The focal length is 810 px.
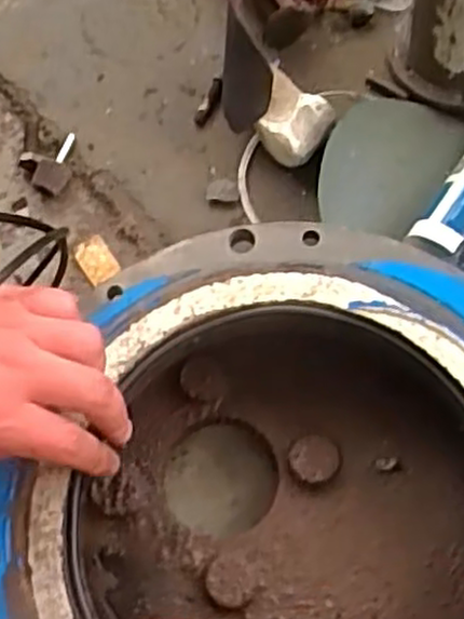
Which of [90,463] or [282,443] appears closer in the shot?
[90,463]

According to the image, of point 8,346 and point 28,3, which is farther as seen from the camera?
point 28,3

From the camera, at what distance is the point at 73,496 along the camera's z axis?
1.570ft

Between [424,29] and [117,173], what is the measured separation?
0.869 feet

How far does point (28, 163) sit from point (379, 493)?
14.74 inches

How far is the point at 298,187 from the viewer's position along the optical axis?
634mm

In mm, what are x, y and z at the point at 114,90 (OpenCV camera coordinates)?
(-99, -186, 673)

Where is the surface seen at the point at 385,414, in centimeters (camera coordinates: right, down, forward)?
(10.4, 7.0, 55.8)

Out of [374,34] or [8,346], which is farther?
[374,34]

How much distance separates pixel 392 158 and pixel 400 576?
0.30 metres

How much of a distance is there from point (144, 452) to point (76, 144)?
0.26 m

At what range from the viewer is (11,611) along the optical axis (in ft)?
1.48

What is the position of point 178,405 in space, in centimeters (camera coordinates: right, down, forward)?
(-3.7, 6.5, 56.2)

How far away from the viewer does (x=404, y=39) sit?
66.2 cm

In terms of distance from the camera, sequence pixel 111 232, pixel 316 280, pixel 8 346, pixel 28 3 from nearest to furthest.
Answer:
pixel 8 346 → pixel 316 280 → pixel 111 232 → pixel 28 3

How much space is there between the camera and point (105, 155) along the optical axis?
25.79 inches

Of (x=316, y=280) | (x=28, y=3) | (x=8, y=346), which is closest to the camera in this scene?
(x=8, y=346)

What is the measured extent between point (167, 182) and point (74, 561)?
305 mm

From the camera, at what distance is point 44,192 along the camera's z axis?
64.3cm

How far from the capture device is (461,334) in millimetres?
491

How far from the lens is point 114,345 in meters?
0.50

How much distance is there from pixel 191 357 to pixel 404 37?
325mm

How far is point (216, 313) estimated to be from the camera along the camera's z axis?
1.676 feet
